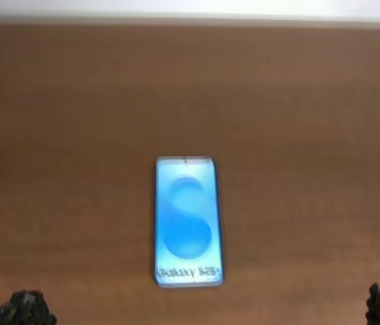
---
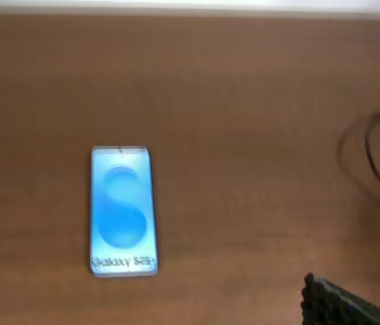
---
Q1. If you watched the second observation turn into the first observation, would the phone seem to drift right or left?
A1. right

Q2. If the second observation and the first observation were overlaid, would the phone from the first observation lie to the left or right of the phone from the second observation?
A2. right

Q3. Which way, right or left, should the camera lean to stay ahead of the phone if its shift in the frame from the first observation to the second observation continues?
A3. left

